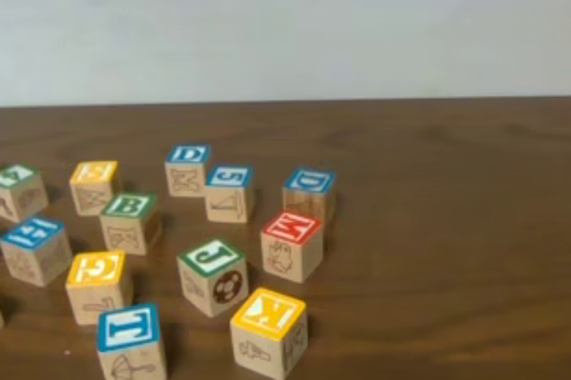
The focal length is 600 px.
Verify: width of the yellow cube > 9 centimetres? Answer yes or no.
no

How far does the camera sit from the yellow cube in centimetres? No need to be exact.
30 centimetres

